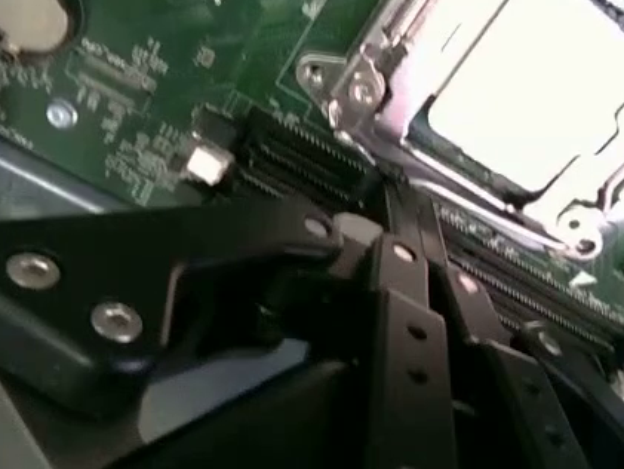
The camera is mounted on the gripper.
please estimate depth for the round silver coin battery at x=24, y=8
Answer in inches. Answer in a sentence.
From the viewpoint of this photo, the round silver coin battery at x=24, y=8 is 5.8 inches away.
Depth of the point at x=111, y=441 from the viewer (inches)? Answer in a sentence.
The point at x=111, y=441 has a depth from the camera of 2.8 inches.
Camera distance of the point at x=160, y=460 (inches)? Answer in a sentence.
Measured from the camera, the point at x=160, y=460 is 2.6 inches away.
